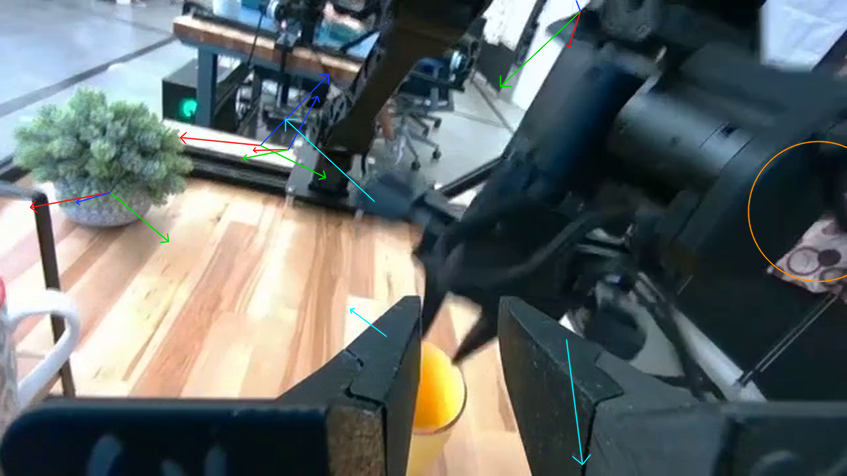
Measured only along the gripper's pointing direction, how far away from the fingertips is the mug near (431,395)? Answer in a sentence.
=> Ignoring sideways offset, the mug near (431,395) is ahead of the fingertips along the gripper's pointing direction by 175 mm.
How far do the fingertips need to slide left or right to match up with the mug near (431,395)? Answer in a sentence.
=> Measured left/right from the fingertips, the mug near (431,395) sits 7 mm left.
